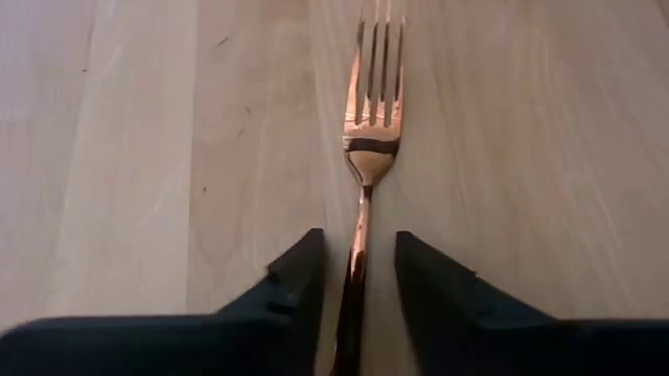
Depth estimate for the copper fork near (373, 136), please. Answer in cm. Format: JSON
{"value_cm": 11.0}
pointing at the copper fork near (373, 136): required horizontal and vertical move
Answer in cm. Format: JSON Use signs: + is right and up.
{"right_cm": 0.2, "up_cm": 3.5}
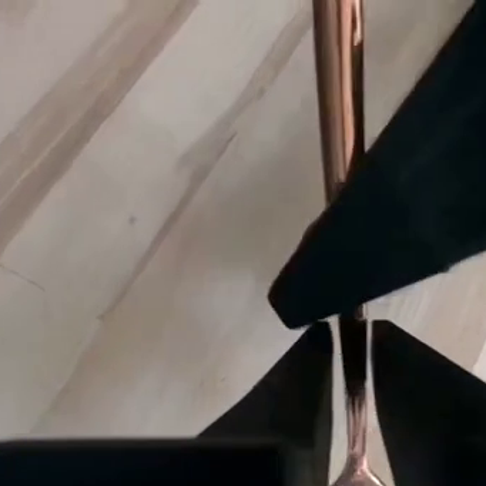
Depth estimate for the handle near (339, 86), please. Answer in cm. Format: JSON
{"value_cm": 8.6}
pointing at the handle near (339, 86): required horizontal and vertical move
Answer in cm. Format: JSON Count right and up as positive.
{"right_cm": -0.4, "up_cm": 5.6}
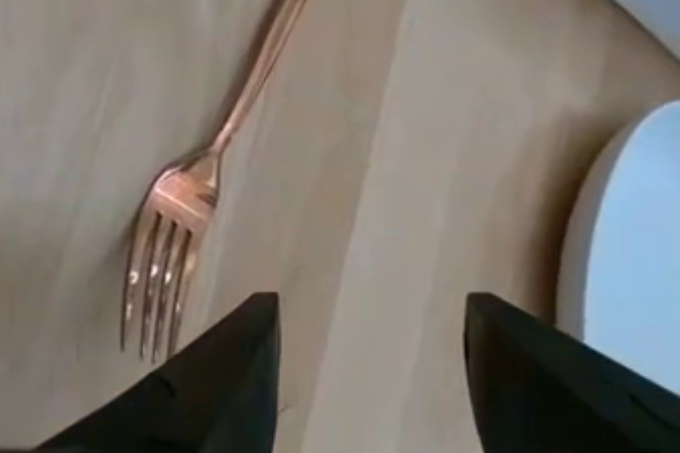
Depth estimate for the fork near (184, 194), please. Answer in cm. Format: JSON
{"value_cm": 18.4}
